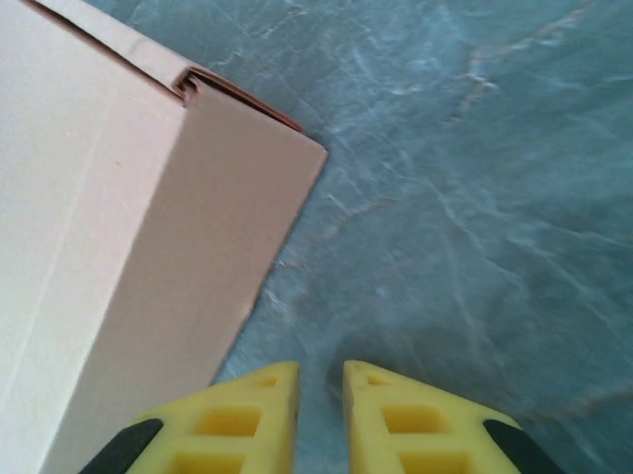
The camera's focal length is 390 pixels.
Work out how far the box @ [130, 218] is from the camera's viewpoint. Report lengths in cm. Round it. 8
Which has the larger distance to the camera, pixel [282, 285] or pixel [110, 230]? pixel [282, 285]
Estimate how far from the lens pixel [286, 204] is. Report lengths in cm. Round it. 10
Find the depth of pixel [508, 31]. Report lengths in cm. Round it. 8
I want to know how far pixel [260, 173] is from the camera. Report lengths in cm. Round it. 9
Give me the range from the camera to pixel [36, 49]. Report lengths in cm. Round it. 10
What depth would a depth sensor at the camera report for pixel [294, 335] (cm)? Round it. 11
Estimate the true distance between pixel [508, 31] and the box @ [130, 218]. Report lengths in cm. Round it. 9
